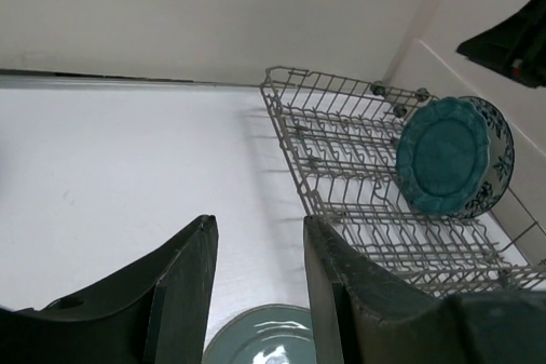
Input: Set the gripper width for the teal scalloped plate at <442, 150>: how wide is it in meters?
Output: That'd be about 0.166 m.
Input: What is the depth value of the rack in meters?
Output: Close to 0.877 m.
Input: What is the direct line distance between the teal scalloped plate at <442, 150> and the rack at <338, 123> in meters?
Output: 0.225 m
